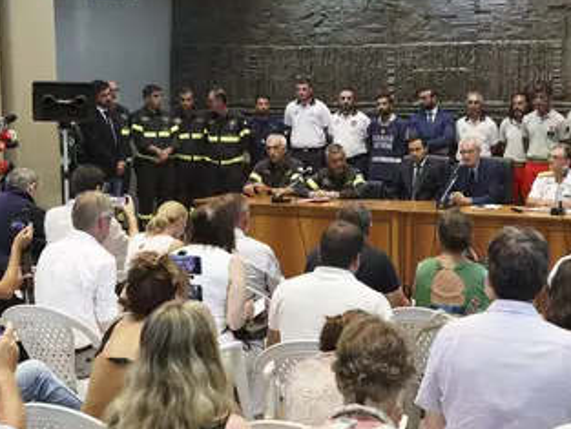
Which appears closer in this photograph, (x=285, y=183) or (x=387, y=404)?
(x=387, y=404)

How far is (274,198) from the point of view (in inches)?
335

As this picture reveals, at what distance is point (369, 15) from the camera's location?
39.8ft

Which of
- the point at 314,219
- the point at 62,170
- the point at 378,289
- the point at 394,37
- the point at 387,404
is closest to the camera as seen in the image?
the point at 387,404

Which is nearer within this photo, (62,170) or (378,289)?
(378,289)

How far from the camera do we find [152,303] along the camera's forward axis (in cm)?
337

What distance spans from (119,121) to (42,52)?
107 centimetres

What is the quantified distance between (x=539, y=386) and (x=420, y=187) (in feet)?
19.2

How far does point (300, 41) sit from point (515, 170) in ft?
11.4

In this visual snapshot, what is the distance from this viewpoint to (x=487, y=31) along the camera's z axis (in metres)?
11.4

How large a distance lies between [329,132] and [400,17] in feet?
5.59

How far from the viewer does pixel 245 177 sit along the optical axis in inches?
441

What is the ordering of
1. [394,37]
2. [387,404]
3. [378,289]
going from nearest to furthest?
[387,404] < [378,289] < [394,37]

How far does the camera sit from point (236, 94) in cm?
1313

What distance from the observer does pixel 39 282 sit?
5057 mm

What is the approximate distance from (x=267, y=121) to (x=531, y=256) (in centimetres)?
933

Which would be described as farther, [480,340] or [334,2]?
[334,2]

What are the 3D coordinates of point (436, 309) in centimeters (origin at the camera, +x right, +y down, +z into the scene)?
(70, 44, 462)

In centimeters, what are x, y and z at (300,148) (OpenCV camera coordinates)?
(17, -75, 1158)

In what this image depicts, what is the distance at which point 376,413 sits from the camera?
212 cm

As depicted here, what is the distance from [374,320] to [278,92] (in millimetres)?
10618

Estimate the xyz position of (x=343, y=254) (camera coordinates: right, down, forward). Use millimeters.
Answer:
(244, 168, 4203)

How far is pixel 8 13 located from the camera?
1027 centimetres
